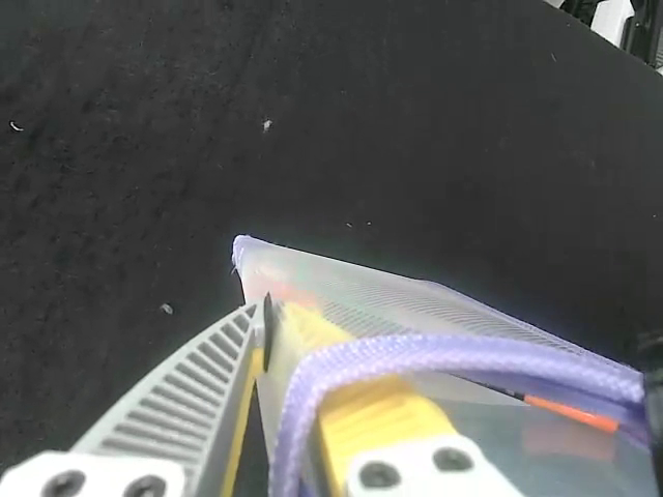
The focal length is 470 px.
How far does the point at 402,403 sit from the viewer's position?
0.293 feet

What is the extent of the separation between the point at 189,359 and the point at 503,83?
0.278 meters

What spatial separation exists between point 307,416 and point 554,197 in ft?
0.891

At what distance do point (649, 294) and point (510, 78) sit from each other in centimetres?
17.1

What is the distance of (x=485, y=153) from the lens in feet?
0.971

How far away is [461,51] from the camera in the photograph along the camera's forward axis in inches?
11.72

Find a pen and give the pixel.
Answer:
(559, 411)

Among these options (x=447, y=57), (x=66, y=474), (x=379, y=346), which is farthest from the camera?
(x=447, y=57)

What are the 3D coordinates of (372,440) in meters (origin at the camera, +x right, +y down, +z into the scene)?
(0.009, 0.034, 0.080)

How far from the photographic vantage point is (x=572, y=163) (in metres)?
0.307

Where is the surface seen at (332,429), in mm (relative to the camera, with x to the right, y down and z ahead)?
(2, 33, 82)

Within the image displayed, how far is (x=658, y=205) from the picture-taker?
31.8 centimetres

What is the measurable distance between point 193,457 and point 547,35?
336mm

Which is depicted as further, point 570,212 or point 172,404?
point 570,212

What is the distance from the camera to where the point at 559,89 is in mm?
309

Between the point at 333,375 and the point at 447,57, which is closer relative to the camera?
the point at 333,375

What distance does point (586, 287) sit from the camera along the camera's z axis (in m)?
0.306

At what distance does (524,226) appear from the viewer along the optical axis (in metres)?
0.298
